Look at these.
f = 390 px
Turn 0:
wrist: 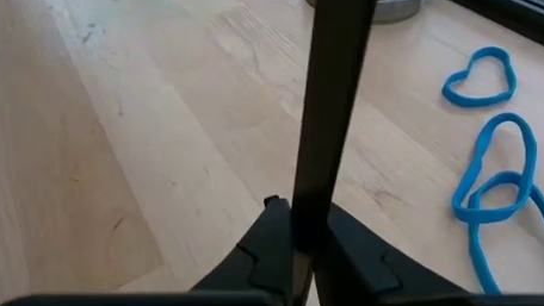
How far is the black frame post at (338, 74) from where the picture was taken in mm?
Its depth is about 62 millimeters.
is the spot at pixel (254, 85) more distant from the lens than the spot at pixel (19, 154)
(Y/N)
Y
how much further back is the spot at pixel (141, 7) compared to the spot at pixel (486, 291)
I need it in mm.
by 100 millimeters
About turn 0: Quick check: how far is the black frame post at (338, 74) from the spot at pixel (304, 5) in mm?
Approximately 215 millimeters.
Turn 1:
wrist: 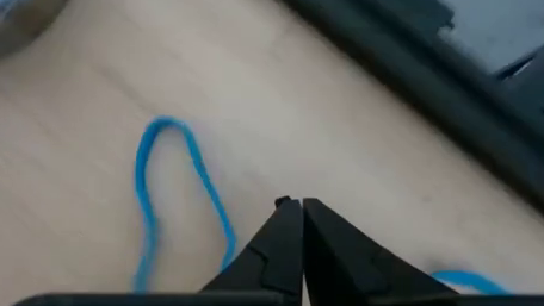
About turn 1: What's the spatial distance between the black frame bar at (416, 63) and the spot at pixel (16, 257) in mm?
I'd say 152 millimeters.
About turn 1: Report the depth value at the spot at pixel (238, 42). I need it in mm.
139 millimeters from the camera.
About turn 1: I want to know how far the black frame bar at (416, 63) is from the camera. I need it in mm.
Depth: 130 millimeters.
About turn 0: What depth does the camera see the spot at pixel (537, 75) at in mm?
234 millimeters, roughly.
